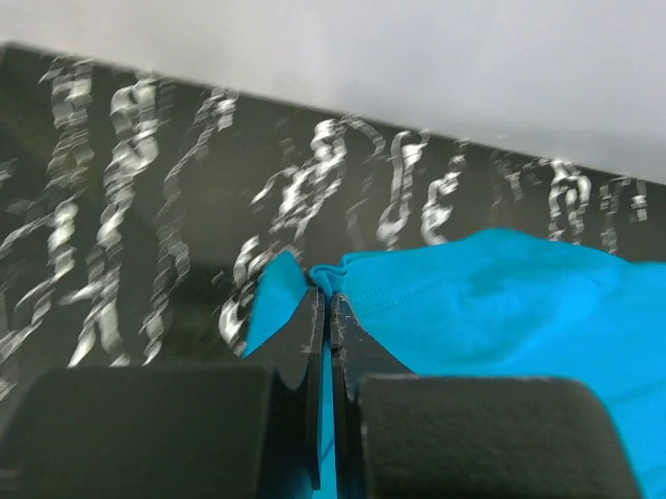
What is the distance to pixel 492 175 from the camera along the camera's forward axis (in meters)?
0.377

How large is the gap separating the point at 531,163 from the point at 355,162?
0.174 meters

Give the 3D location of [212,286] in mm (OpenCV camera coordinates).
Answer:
(-94, 25, 311)

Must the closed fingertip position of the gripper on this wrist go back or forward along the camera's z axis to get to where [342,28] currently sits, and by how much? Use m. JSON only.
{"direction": "forward", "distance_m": 0.117}

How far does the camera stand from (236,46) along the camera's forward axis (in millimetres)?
295

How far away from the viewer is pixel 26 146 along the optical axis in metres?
0.308

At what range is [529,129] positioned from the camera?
351mm

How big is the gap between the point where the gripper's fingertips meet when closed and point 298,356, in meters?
0.062

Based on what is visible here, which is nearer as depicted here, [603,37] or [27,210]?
[603,37]

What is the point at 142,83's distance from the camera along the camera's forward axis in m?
0.335

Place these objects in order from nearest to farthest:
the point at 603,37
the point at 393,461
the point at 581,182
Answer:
the point at 393,461
the point at 603,37
the point at 581,182

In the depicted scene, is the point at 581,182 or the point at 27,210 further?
the point at 581,182

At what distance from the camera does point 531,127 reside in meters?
0.347

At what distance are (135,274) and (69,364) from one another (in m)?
0.075

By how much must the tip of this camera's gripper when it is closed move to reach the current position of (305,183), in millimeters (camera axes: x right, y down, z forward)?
(-23, -78, 193)

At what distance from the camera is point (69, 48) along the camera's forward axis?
0.322 metres

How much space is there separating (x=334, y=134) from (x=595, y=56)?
19.6cm

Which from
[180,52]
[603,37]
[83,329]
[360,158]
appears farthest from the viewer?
[360,158]

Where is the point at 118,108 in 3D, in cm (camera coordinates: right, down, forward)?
(-17.6, -11.8, 32.7)

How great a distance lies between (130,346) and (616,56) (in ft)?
1.261

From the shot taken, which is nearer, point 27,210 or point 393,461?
point 393,461

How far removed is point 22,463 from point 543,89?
352 mm

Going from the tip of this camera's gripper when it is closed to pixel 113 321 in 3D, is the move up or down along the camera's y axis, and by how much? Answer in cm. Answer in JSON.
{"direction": "down", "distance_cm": 3.1}

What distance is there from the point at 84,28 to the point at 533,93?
339mm

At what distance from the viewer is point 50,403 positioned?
3.2 cm

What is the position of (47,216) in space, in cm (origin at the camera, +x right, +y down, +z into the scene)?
(-21.5, -2.7, 30.0)

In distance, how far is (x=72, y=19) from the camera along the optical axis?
0.290 m
